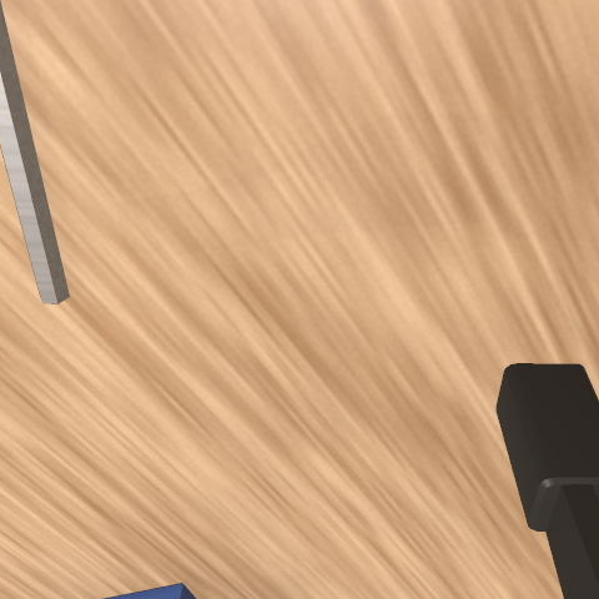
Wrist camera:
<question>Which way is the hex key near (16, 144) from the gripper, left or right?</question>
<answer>Left.</answer>
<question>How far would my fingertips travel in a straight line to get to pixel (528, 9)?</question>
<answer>5.7cm.</answer>
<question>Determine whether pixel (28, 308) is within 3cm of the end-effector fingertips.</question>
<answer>No.</answer>
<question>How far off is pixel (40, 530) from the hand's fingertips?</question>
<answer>8.9cm.</answer>
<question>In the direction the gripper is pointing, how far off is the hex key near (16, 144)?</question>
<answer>2.5cm.</answer>
